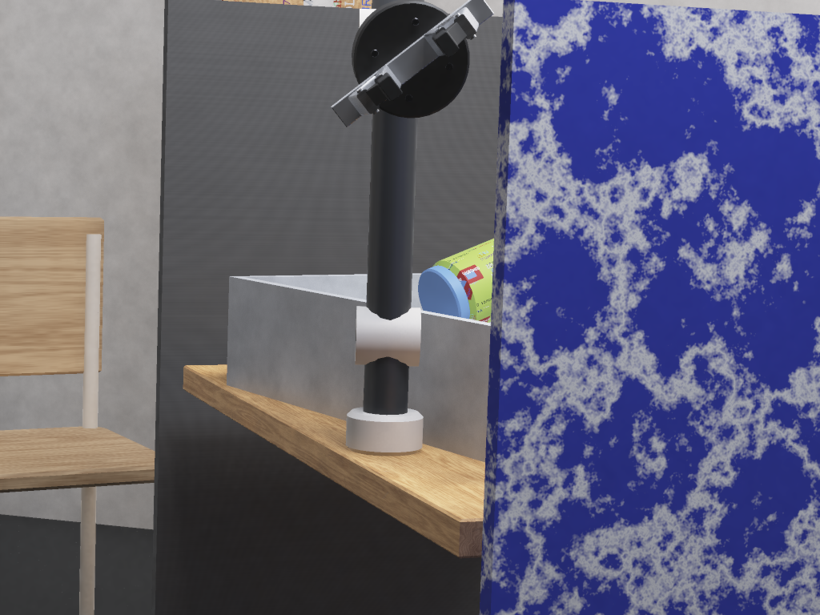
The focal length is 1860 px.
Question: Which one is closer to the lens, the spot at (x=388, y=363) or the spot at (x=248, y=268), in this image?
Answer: spot at (x=388, y=363)

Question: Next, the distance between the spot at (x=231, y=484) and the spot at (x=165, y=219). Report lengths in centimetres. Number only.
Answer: 34

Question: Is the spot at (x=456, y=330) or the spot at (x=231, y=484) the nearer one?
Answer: spot at (x=456, y=330)

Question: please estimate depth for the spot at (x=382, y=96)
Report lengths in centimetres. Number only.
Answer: 119

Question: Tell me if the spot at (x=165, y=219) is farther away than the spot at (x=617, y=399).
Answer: Yes.

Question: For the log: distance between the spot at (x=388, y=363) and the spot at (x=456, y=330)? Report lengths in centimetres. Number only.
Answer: 7

